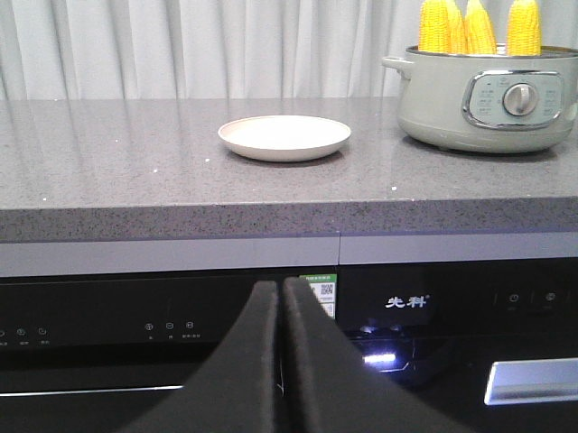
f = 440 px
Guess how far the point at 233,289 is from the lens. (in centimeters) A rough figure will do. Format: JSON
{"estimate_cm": 53}
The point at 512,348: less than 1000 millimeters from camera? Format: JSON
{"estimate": true}
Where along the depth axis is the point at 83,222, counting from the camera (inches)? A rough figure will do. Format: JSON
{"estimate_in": 19}
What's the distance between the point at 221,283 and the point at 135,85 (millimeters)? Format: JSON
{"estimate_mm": 695}
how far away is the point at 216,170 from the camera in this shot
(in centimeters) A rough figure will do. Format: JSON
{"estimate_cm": 58}
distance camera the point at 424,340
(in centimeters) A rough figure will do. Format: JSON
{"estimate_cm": 58}
